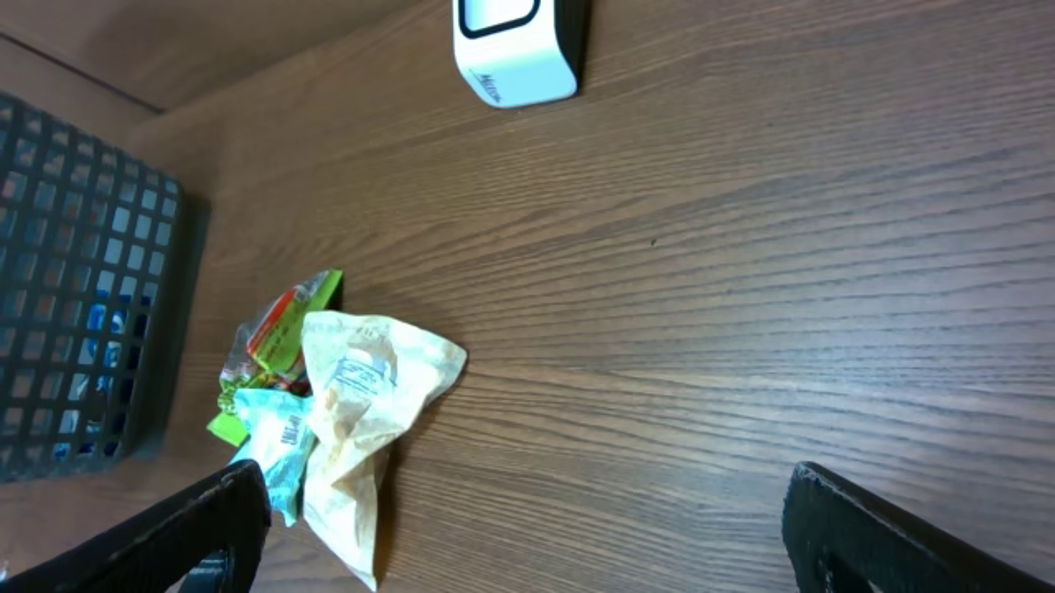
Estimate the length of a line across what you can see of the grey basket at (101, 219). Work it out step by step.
Real size ≈ 35.4 cm
Edges: (103, 144), (103, 468)
Apparent size = 468 − 144 = 324 px
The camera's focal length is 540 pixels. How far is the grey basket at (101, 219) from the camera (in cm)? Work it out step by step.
Depth = focal length × real size / apparent size = 540 × 35.4 / 324 = 59.0 cm
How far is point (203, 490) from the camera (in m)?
0.079
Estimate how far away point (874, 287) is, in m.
0.283
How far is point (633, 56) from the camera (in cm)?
39.8
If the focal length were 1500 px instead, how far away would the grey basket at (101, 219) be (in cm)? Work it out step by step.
Depth = focal length × real size / apparent size = 1500 × 35.4 / 324 = 163.9 cm
